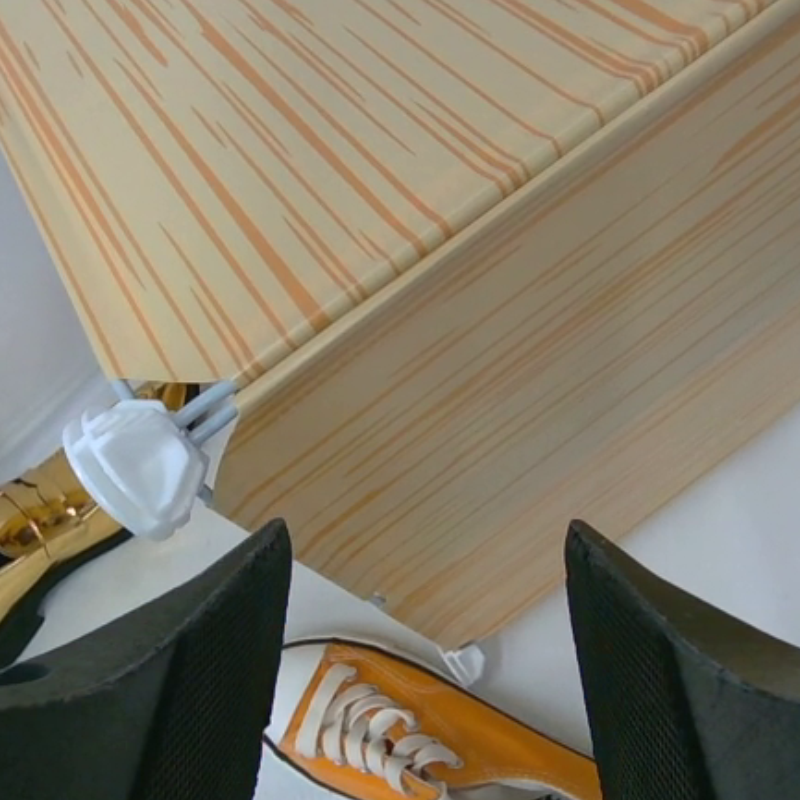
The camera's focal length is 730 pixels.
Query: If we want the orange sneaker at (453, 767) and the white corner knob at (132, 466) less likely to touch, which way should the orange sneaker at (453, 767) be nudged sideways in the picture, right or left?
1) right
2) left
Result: 1
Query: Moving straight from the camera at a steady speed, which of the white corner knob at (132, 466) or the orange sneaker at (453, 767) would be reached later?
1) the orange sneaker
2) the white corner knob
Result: 1
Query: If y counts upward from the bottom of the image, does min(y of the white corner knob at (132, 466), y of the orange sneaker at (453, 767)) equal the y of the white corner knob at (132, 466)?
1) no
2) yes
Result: 1
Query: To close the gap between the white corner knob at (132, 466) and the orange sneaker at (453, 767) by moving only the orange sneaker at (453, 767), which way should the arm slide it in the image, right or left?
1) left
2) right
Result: 1
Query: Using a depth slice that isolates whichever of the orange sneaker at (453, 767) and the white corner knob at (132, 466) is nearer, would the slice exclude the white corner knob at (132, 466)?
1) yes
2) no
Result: 2
